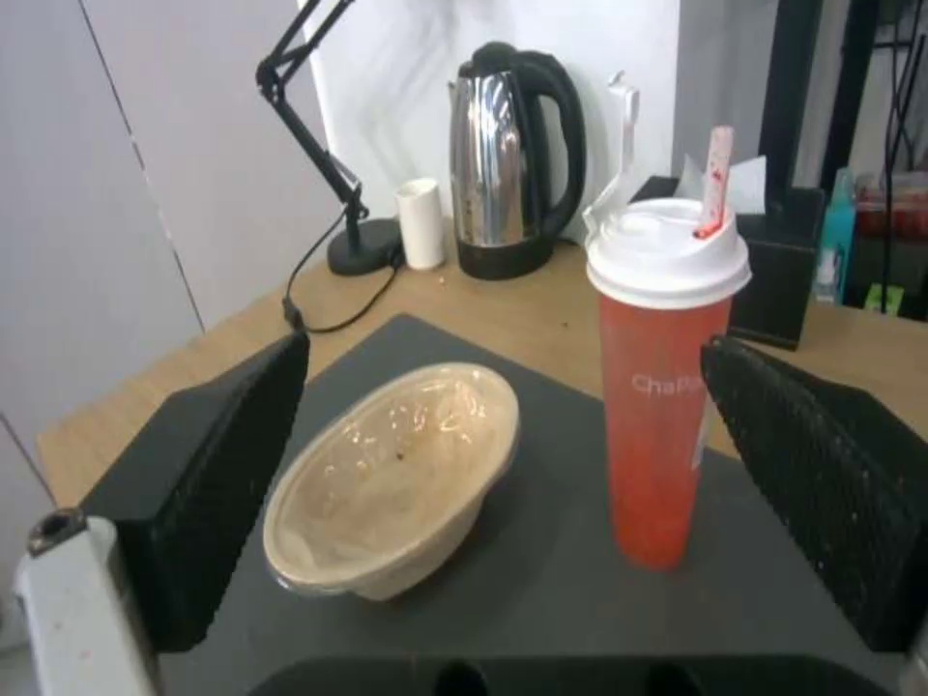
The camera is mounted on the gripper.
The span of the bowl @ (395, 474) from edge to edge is 13.4cm.
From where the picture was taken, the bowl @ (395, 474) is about 41.6cm away.
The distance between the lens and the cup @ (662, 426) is 29.1cm.
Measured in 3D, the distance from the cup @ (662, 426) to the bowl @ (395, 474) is 22.7cm.
